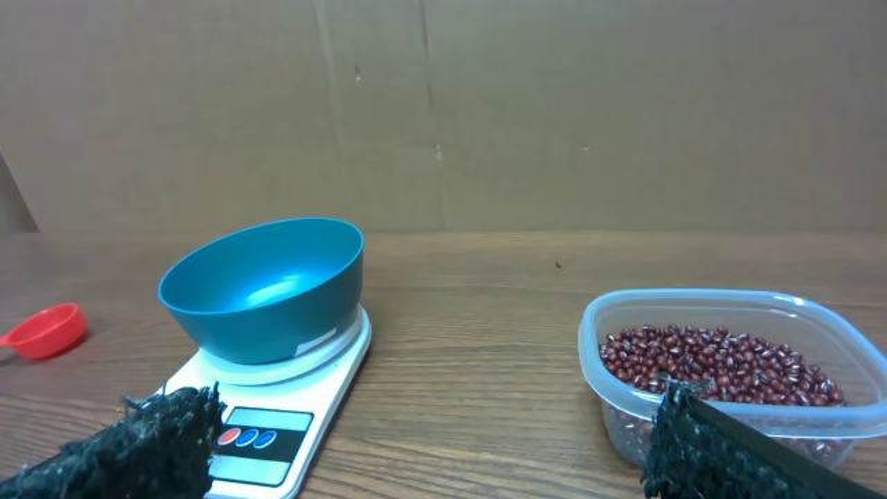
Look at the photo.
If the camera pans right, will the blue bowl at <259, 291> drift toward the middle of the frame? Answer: No.
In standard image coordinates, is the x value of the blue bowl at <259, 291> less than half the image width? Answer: Yes.
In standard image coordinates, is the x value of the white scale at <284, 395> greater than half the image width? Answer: No.
